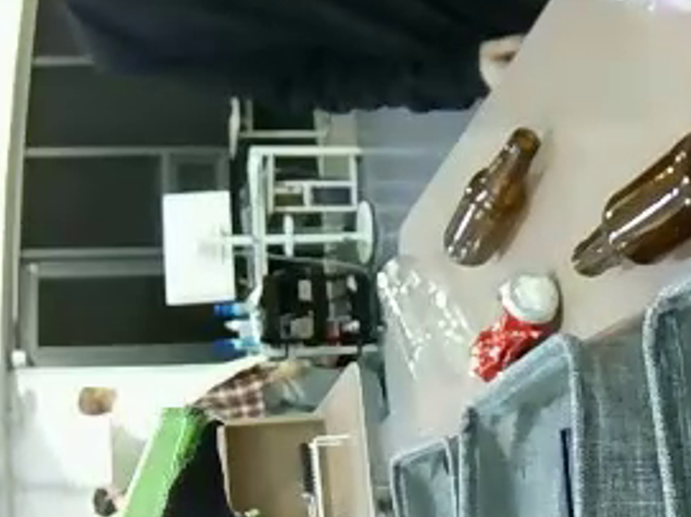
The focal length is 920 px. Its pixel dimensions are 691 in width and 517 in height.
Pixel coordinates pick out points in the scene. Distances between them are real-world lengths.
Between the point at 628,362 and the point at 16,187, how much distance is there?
554.0 cm

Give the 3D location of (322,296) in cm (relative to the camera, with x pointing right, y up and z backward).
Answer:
(-12.0, -19.7, -478.3)

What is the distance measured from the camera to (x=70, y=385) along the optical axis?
5410mm

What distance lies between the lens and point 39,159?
5.617 m

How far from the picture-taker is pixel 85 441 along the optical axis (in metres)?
5.370

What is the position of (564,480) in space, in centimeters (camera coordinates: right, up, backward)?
(17.8, -18.5, -74.2)

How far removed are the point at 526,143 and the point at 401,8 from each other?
0.297 meters

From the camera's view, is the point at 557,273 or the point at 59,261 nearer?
the point at 557,273

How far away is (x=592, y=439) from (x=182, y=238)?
4.970m

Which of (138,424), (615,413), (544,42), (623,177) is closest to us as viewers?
(615,413)

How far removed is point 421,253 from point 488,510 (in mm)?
497

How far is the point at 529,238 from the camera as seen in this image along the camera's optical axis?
33.14 inches

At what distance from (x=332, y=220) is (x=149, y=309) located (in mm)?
1256

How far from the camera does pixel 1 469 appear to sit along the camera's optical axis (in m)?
5.254

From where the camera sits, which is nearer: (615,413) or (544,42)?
(615,413)

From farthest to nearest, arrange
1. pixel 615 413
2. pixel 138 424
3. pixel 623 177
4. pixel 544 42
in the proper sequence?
1. pixel 138 424
2. pixel 544 42
3. pixel 623 177
4. pixel 615 413

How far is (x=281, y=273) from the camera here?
4.967 m

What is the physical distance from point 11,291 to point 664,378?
18.067ft

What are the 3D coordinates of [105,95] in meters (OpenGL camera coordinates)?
(-1.512, 1.002, -5.652)

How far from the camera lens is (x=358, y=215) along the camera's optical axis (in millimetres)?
5256

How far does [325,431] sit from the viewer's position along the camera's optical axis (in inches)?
104.91

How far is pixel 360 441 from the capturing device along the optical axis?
2.544 metres
